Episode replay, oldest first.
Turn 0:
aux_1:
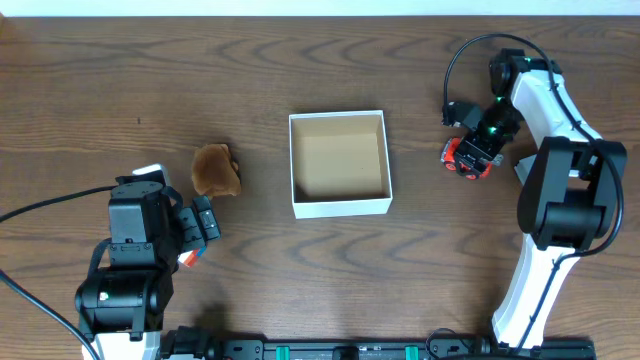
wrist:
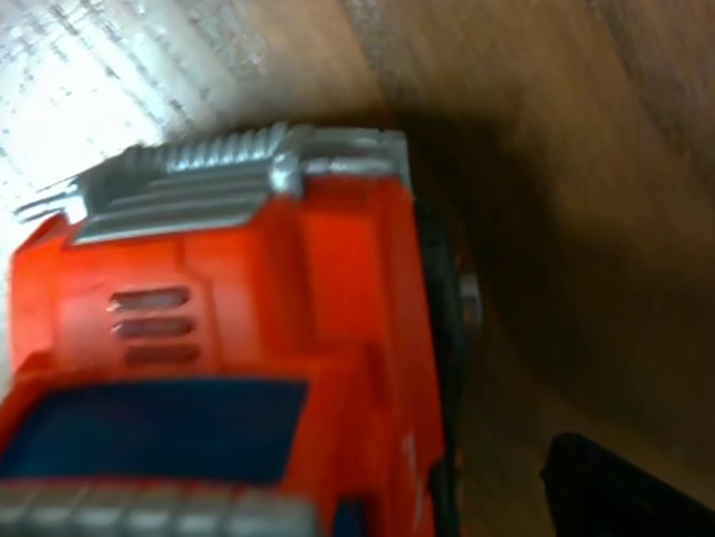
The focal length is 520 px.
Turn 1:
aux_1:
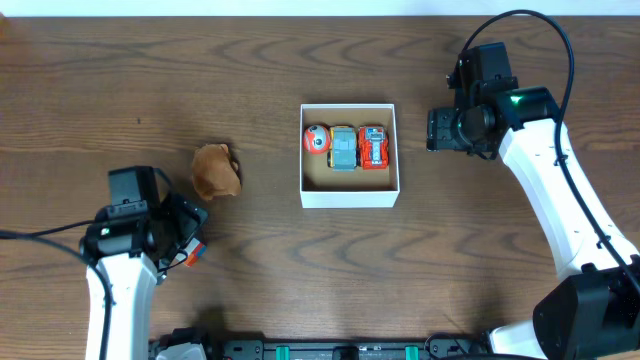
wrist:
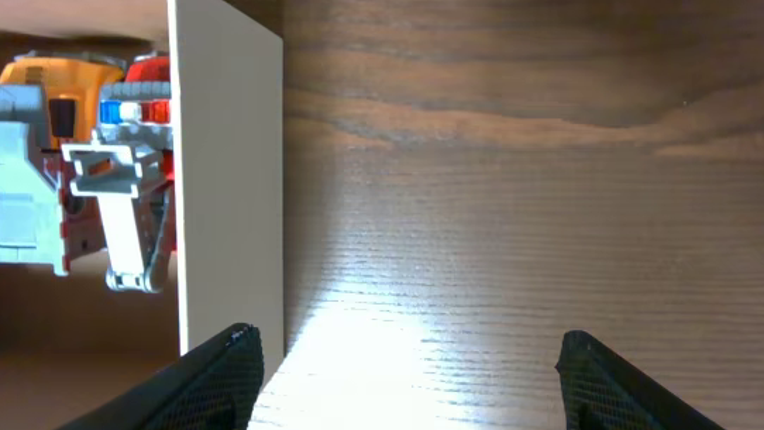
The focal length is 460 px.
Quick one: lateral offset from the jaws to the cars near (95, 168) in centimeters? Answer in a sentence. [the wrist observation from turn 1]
To be in line with the cars near (95, 168), the fingertips should slide 12 cm to the left.

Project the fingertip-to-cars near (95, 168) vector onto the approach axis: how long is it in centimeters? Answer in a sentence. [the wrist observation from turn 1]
Along where the gripper points, the separation between its tips and the cars near (95, 168) is 9 cm.

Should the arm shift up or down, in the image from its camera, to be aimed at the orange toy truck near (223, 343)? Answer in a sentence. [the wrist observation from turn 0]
In the camera picture, the jaws need to travel toward the orange toy truck near (223, 343) by going up.

